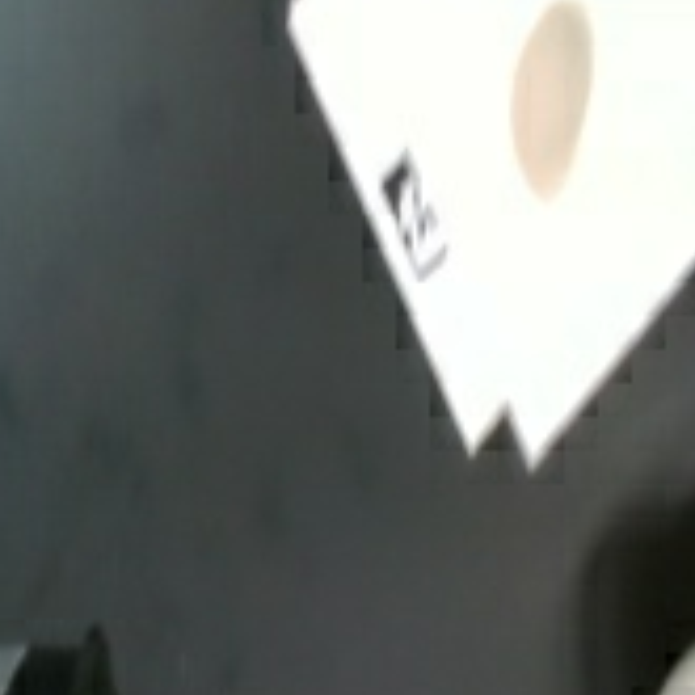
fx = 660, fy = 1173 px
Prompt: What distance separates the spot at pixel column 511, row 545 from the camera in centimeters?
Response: About 21.0 cm.

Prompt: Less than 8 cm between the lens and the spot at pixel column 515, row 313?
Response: No.

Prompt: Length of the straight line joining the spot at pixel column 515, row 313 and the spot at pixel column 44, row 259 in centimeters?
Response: About 13.8 cm.

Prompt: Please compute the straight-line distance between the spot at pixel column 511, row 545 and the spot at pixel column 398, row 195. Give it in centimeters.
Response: About 7.3 cm.

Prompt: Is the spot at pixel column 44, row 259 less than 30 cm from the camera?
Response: Yes.

